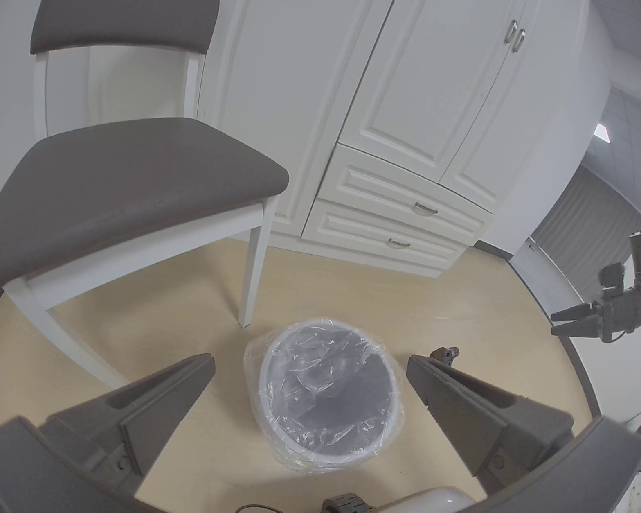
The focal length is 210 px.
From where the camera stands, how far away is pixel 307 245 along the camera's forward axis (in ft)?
2.733

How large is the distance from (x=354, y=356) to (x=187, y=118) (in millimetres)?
608

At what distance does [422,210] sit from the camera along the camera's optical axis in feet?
2.423

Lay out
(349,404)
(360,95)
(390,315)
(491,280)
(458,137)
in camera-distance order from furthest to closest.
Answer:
(491,280) → (390,315) → (458,137) → (360,95) → (349,404)

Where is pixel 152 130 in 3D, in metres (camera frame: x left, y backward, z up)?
(0.287, -0.266, 0.218)

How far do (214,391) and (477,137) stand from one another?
3.522 ft

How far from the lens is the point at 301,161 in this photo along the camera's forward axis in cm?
59.5

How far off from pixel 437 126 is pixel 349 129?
284 millimetres

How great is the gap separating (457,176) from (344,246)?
0.507 metres

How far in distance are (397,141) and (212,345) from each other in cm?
77.5

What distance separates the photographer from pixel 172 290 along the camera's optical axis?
534 mm

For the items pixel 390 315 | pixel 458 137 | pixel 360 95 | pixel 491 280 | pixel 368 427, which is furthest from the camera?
pixel 491 280

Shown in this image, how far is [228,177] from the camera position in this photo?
0.734 ft

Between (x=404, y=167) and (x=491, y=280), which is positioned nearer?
(x=404, y=167)

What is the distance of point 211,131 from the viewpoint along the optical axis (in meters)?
0.338

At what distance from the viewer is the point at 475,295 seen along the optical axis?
1.127 metres

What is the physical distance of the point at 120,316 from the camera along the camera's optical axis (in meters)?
0.412

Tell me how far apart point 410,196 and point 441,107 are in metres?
0.307

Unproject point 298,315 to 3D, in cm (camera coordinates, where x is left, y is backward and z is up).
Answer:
(6.9, -64.2, -18.4)

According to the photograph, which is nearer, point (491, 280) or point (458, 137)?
point (458, 137)

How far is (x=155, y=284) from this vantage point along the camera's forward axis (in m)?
0.522

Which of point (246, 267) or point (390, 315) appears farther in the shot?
point (390, 315)

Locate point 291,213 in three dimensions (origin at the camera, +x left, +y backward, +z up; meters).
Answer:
(0.101, -0.717, 0.147)
